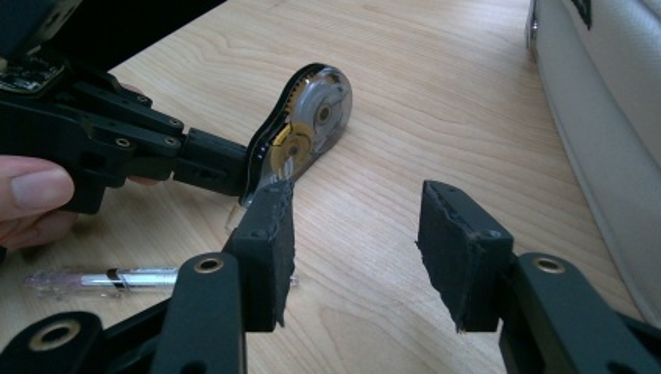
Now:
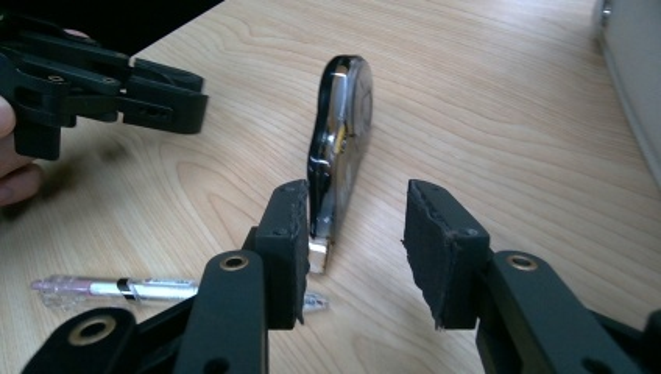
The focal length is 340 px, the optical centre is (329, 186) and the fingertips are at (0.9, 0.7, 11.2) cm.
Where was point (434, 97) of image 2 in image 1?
[393, 101]
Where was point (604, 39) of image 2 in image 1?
[536, 50]
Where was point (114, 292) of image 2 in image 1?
[104, 281]
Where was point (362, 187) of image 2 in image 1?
[329, 181]
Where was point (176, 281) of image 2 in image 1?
[162, 268]
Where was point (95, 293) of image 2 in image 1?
[86, 284]
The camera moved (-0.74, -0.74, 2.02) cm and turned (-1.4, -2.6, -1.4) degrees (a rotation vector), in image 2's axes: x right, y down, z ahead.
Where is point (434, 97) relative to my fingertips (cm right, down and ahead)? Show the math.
Match in image 1: (393, 101)
Lens distortion: small
Corrected for the turn = (393, 101) rotated by (1.4, 2.6, 1.4) degrees = (412, 93)
Shift in x = 412 - 434 = -22 px
Pixels from centre = 412 - 329 = 83 px
Depth = (focal length · move right - pixels from centre · move ahead) / shift = (340 · (-0.74) - 83 · 2.02) / (-22) = (-251.6 - 167.66) / (-22) = -419.26 / (-22) = 19.1 cm
Right of the camera = (x - centre x) · depth / focal length = (434 - 329) · 19.1 / 340 = 5.9 cm
Down from the camera = (y - centre y) · depth / focal length = (97 - 186) · 19.1 / 340 = -5.0 cm
Offset = (right, down, depth) - fingertips = (5.9, -5.0, 19.1) - (0.9, 0.7, 11.2) = (5.0, -5.7, 7.9) cm
Between the fingers? no
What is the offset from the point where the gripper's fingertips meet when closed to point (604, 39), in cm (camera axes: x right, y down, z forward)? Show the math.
Match in image 1: (536, 50)
Lens distortion: small
Corrected for the turn = (536, 50) rotated by (1.4, 2.6, 1.4) degrees = (564, 42)
Shift in x = 564 - 604 = -40 px
Pixels from centre = 564 - 329 = 235 px
Depth = (focal length · move right - pixels from centre · move ahead) / shift = (340 · (-0.74) - 235 · 2.02) / (-40) = (-251.6 - 474.7) / (-40) = -726.3 / (-40) = 18.2 cm
Right of the camera ≈ 14.8 cm
Down from the camera ≈ -8.0 cm
Offset = (right, down, depth) - fingertips = (14.8, -8.0, 18.2) - (0.9, 0.7, 11.2) = (13.9, -8.7, 7.0) cm
Between the fingers? no
